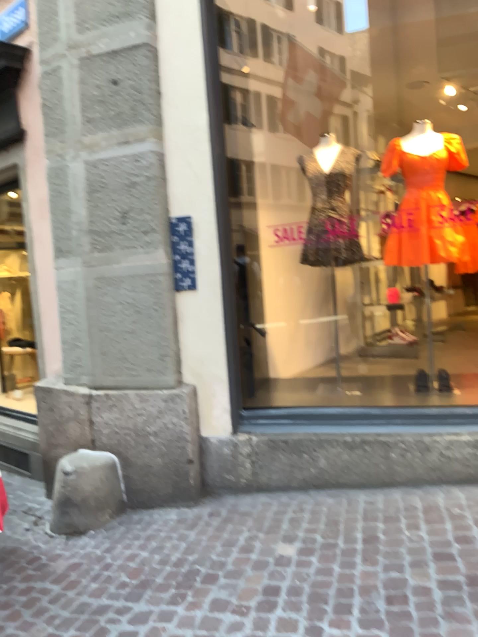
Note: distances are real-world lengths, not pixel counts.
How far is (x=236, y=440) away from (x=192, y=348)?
635 mm

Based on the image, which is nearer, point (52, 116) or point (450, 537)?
point (450, 537)

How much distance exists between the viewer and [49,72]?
11.0ft

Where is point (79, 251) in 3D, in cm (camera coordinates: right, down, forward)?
(-101, -41, 337)

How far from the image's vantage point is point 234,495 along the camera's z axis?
10.7 feet

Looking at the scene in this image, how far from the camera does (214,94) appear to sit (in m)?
3.24

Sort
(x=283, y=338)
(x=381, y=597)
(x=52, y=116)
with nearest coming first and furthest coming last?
(x=381, y=597), (x=52, y=116), (x=283, y=338)

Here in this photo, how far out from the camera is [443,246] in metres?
3.32

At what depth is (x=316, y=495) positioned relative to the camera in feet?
10.3

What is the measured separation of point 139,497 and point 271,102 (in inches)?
126

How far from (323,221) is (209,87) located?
3.61ft

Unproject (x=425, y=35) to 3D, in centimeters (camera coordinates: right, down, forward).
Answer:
(134, -204, 385)

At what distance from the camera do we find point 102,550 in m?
2.82

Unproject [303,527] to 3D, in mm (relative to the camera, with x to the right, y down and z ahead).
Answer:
(330, 1091, 2760)

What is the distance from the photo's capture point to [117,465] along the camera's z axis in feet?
10.8

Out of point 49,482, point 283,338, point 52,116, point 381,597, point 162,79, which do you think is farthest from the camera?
point 283,338

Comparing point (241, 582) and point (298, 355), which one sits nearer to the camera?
point (241, 582)

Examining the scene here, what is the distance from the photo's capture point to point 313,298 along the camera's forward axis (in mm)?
4887

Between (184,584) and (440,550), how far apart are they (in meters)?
1.16

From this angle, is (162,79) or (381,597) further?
(162,79)

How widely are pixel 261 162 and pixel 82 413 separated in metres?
2.35

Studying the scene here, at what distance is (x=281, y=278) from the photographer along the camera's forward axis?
4484mm

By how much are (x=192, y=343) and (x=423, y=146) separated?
1909mm
